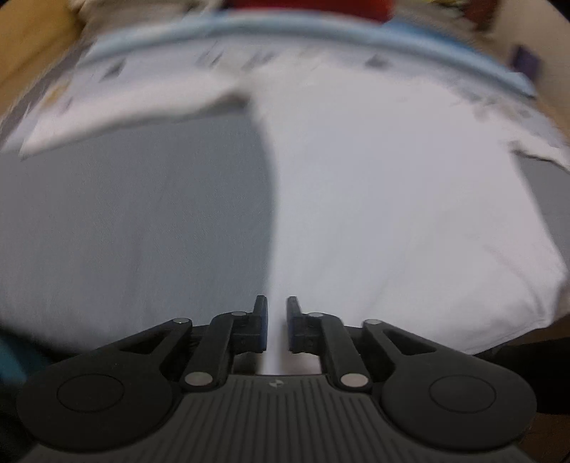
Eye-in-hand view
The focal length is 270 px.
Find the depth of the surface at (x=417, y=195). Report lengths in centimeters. 27.6
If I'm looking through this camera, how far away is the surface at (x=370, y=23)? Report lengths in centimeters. 67.4
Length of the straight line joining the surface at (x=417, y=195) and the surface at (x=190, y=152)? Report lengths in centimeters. 27.3
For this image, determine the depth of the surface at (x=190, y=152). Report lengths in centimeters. 29.7
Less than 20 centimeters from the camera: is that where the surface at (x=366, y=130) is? no
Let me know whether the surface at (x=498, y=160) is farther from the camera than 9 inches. yes
